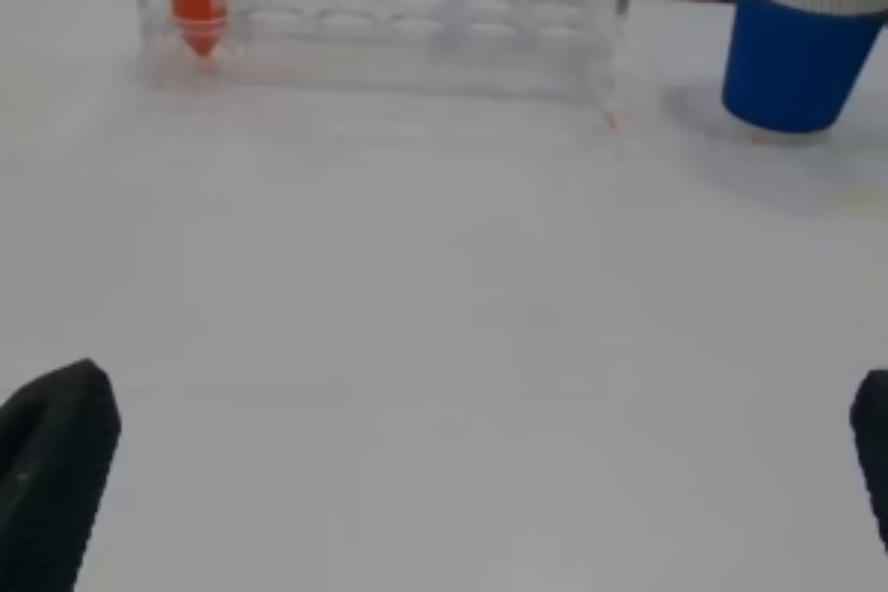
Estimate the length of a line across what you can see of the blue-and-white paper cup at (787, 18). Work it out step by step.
True span ≈ 6.5 cm
Edges: (734, 11), (878, 32)
Span in the image = √((878 - 734)² + (32 - 11)²) = 146 px
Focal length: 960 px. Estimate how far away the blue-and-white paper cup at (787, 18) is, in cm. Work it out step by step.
Depth = focal length × true span / span in the image = 960 × 6.5 / 146 = 42.7 cm
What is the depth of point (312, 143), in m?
0.464
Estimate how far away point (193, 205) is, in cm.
42.0
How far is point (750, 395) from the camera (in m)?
0.346
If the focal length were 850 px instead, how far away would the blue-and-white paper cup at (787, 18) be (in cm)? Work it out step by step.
Depth = focal length × true span / span in the image = 850 × 6.5 / 146 = 37.8 cm
